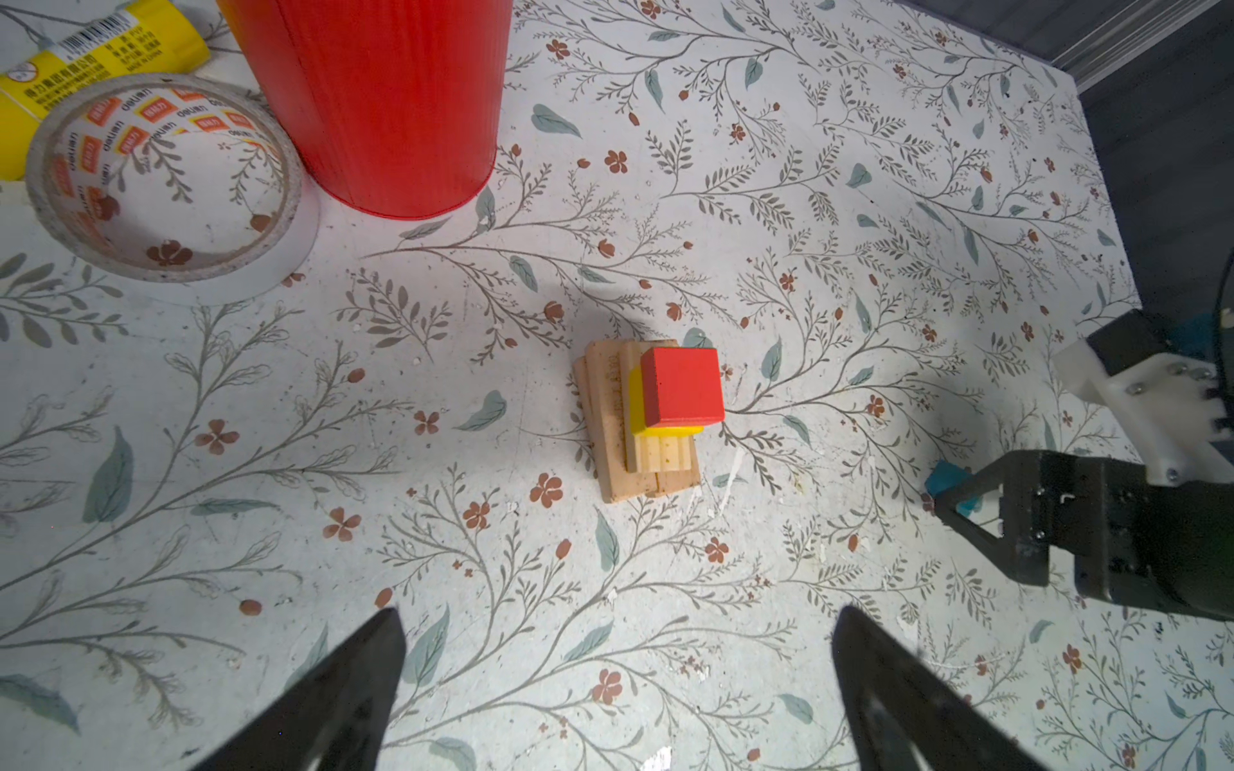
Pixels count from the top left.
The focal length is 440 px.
Input: Identify the one closer to the camera: the yellow tube at x=143, y=38 or the red pencil cup.
Output: The red pencil cup is nearer.
Input: Tell me if the red block at x=683, y=394 would slide into a 74 mm opening without touching the sides. Write 1 for yes and 0 for no.
Output: 1
Input: Estimate the camera's range to the tape roll. Report lengths in mm. No need to be exact.
Output: It's roughly 202 mm from the lens.
Input: What distance is the red block at x=683, y=394 from the camera at, in mm? No need to be exact.
Output: Its depth is about 179 mm.
Input: The yellow tube at x=143, y=38 is how far from the tape roll at x=173, y=191, in mm? No need to be exact.
Output: 58 mm or so.
